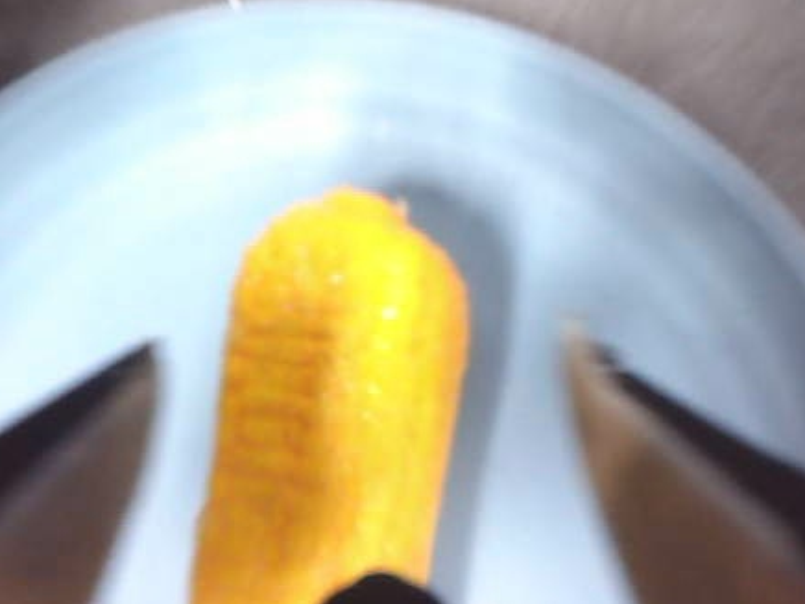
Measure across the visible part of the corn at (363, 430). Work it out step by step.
Real span ≈ 3.7 cm
Edge pixels: (219, 409), (451, 443)
Span in pixels = √((451 − 219)² + (443 − 409)²) = 234 px
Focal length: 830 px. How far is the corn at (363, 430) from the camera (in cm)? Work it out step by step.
Distance = focal length × real span ÷ span in pixels = 830 × 3.7 ÷ 234 = 13.1 cm
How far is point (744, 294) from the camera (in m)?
0.147
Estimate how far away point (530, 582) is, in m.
0.149
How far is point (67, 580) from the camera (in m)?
0.103
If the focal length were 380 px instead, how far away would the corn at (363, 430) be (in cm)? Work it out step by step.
Distance = focal length × real span ÷ span in pixels = 380 × 3.7 ÷ 234 = 6.0 cm
